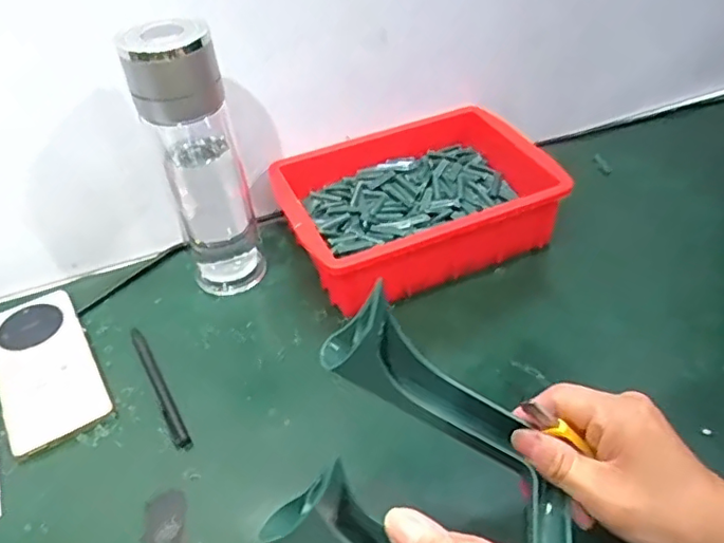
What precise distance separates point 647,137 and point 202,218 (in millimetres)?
554

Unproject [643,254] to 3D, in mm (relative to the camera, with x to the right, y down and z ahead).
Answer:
(276, -17, 599)

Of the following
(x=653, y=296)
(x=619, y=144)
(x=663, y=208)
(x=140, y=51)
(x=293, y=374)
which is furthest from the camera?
(x=619, y=144)

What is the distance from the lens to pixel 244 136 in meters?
0.609

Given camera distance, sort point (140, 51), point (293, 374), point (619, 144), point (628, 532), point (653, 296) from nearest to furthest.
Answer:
1. point (628, 532)
2. point (140, 51)
3. point (293, 374)
4. point (653, 296)
5. point (619, 144)

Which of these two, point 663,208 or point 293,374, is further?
point 663,208

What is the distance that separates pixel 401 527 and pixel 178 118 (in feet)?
1.129

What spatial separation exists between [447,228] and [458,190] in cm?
12.0

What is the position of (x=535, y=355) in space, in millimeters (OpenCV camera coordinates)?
(145, 70, 510)

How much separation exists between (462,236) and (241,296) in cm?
21.3

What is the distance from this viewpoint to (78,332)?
1.799 ft

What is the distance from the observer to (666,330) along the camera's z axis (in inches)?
20.59

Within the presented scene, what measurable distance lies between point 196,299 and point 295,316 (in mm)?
99

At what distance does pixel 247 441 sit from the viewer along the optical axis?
1.535ft

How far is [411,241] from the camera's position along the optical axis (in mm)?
525

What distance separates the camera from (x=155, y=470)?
45.2cm

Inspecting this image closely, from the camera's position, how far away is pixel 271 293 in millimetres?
581

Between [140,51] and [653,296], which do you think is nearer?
[140,51]

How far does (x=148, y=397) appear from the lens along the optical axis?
0.498m

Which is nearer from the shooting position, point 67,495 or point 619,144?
point 67,495

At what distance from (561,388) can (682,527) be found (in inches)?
3.47

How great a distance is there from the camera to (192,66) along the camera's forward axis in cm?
44.6

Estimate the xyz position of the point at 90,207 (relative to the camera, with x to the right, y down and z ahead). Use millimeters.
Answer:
(-262, -62, 600)
